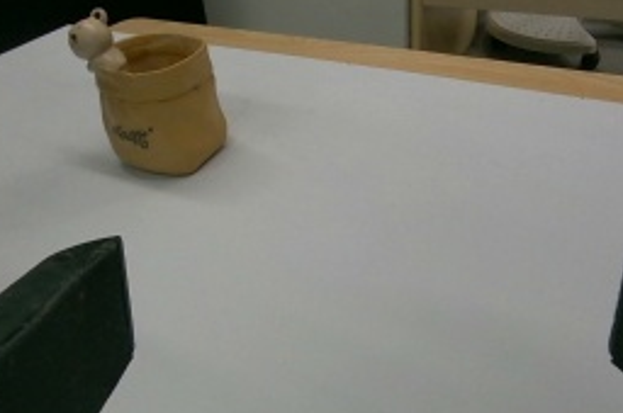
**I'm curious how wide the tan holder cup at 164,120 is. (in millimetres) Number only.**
79

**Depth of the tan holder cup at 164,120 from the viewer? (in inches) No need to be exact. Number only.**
13

